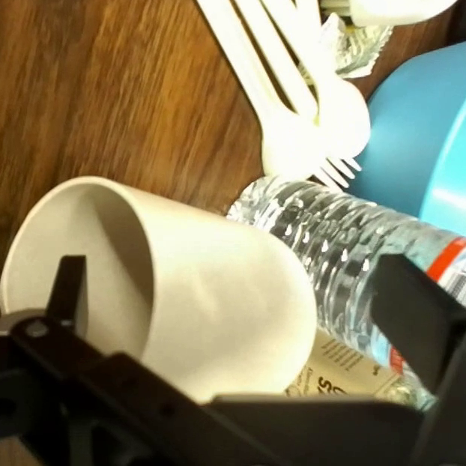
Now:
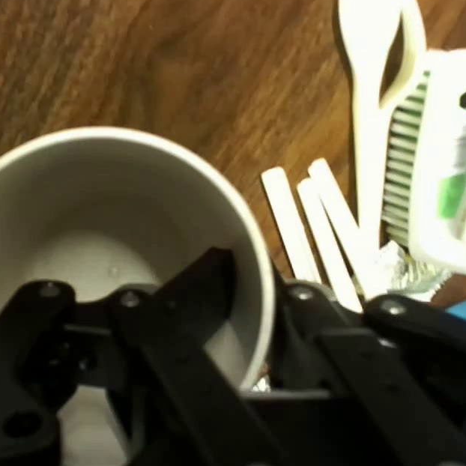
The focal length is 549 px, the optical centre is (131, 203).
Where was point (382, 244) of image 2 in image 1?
[323, 20]
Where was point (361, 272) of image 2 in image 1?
[306, 58]
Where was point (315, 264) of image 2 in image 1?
[259, 61]
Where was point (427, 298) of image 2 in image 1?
[368, 71]
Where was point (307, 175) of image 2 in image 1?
out of view
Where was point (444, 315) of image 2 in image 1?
on the gripper
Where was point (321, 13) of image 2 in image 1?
out of view
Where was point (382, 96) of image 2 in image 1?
out of view
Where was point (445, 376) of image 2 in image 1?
on the gripper
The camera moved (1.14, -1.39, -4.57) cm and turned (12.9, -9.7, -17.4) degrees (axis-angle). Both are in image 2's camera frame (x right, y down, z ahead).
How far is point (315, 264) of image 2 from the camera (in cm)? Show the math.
In image 1: (259, 61)
Lens distortion: small
Corrected for the turn = (259, 61) rotated by (-12.9, 9.7, 17.4) degrees = (376, 242)
Disparity in x = 376 - 315 = 61 px
Pixels from centre = 376 - 131 = 245 px
Depth = (focal length · move right - pixels from centre · move ahead) / disparity = (549 · 1.14 - 245 · (-4.57)) / 61 = (625.86 - (-1119.65)) / 61 = 1745.51 / 61 = 28.6 cm
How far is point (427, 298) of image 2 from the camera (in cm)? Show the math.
In image 1: (368, 71)
Lens distortion: small
Corrected for the turn = (368, 71) rotated by (-12.9, 9.7, 17.4) degrees = (496, 286)
Disparity in x = 496 - 427 = 69 px
Pixels from centre = 496 - 131 = 365 px
Depth = (focal length · move right - pixels from centre · move ahead) / disparity = (549 · 1.14 - 365 · (-4.57)) / 69 = (625.86 - (-1668.05)) / 69 = 2293.91 / 69 = 33.2 cm
